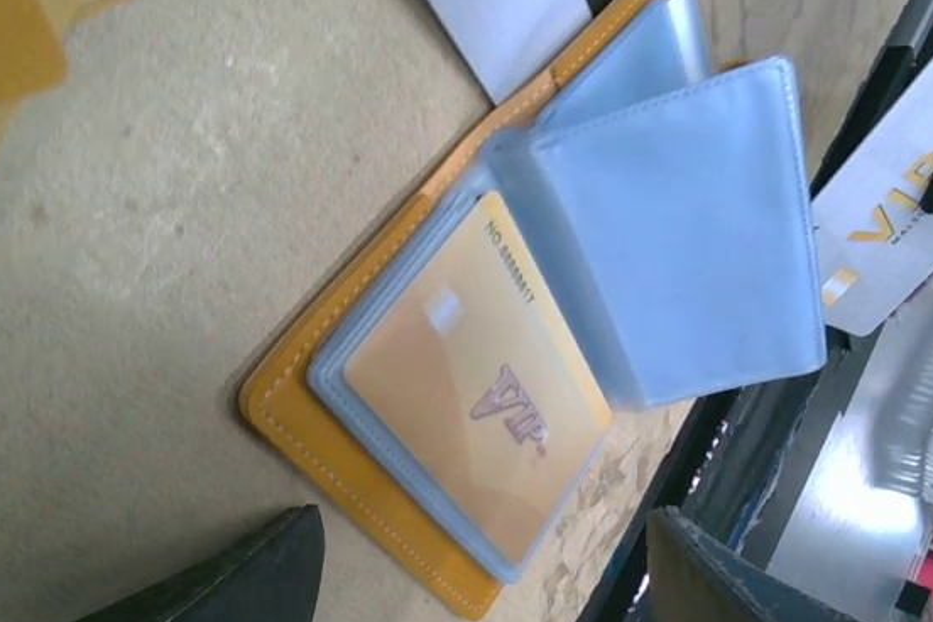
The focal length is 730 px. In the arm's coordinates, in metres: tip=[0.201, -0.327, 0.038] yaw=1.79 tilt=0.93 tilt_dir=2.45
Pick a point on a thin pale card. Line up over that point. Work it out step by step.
Thin pale card: pixel (465, 371)
Where the gripper would land: (415, 491)
Offset right in the image ≈ 0.015 m
Offset up in the image ≈ 0.024 m
Image right, in the arm's axes = (cos(yaw), sin(yaw)) = (cos(1.79), sin(1.79)) = (-0.217, 0.976)
Image up, in the arm's axes = (-sin(yaw), cos(yaw)) = (-0.976, -0.217)
Move = offset right × image right + offset up × image up = 0.015 × (-0.217, 0.976) + 0.024 × (-0.976, -0.217) = (-0.027, 0.009) m
Goal = tip + move = (0.201, -0.327) + (-0.027, 0.009) = (0.174, -0.318) m
Length of the move = √((-0.027)² + 0.009²) = 0.028 m
Lined up already (within 0.02 m)? 0.028 ≥ 0.02, so no
